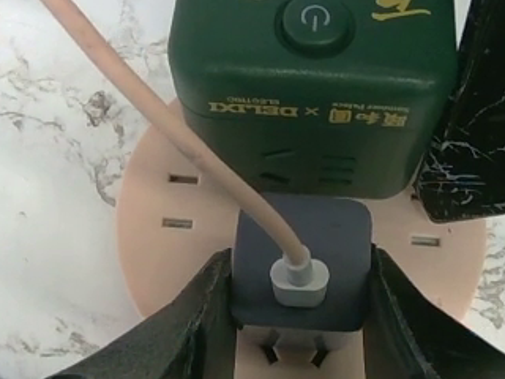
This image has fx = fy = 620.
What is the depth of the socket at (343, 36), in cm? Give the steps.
Actual span ≈ 5.4 cm
Endpoints: (173, 24), (456, 44)
Span in the image = √((456 - 173)² + (44 - 24)²) = 284 px
Depth = focal length × actual span / span in the image = 620 × 5.4 / 284 = 11.8 cm
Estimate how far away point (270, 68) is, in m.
0.115
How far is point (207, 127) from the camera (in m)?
0.128
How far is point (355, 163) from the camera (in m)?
0.139
